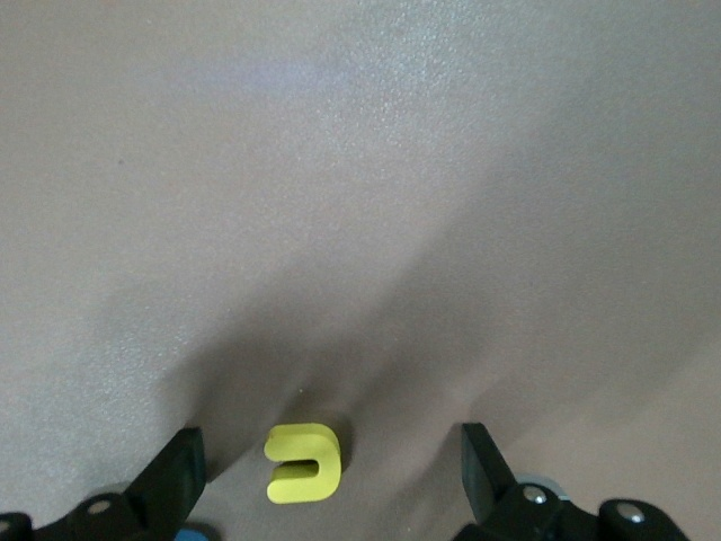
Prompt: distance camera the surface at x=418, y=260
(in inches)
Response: Approximately 5.6 inches.

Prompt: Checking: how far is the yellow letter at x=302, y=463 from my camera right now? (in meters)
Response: Estimated at 0.146 meters.

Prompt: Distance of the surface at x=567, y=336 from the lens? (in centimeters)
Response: Its depth is about 14.7 centimeters.

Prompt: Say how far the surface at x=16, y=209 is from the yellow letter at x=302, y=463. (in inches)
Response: Estimated: 4.8 inches.

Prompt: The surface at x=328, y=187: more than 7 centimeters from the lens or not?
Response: Yep.

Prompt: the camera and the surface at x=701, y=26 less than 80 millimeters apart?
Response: Nope.

